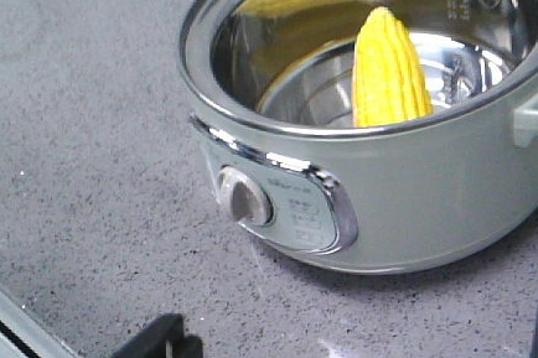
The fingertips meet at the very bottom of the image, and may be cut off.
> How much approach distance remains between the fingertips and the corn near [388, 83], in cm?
28.1 cm
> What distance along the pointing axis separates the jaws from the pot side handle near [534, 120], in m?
0.198 m
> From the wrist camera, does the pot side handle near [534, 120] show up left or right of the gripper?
Right
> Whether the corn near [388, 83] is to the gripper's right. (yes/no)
Yes
